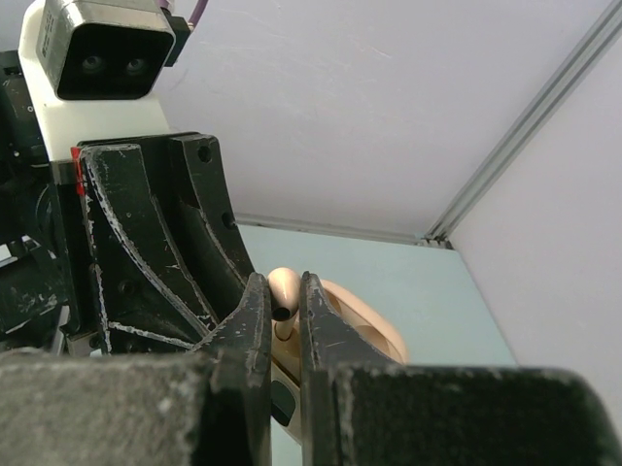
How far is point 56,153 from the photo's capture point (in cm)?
16.6

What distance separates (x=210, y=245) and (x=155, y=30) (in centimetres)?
8.9

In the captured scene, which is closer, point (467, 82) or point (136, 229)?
point (136, 229)

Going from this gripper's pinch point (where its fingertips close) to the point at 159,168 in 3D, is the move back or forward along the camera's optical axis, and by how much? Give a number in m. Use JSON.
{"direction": "forward", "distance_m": 0.037}

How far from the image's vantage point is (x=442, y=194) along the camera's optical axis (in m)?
0.91

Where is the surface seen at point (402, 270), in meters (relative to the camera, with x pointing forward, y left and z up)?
(0.834, -0.179, -0.074)

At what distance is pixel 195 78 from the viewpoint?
2.039 feet

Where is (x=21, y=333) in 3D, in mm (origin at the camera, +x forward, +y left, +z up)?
(439, 318, -111)

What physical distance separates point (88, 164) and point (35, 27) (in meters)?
0.06

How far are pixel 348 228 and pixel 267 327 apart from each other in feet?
2.70

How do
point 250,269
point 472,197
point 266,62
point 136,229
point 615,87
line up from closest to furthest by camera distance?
point 136,229 → point 250,269 → point 266,62 → point 615,87 → point 472,197

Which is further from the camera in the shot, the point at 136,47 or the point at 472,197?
the point at 472,197

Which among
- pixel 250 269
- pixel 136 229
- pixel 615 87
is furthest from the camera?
pixel 615 87

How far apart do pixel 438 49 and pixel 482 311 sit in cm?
48.9

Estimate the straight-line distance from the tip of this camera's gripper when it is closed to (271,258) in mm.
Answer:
588

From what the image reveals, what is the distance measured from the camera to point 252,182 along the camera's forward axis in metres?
0.79

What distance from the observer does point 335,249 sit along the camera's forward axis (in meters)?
0.81

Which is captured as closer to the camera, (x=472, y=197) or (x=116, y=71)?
(x=116, y=71)

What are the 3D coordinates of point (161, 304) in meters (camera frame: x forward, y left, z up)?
(0.163, 0.060, -0.028)

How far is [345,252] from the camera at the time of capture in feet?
2.66

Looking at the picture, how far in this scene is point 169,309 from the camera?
0.529ft

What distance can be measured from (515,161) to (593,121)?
0.15 meters

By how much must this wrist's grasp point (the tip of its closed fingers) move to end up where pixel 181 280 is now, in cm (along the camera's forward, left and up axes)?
(1.4, 4.2, -0.1)

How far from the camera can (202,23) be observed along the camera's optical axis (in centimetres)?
57.0

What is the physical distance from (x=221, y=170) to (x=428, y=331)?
63.5 centimetres

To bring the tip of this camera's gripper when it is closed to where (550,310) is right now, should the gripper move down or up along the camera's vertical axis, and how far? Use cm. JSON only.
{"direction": "down", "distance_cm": 11.3}

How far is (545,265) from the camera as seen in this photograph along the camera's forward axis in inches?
29.40
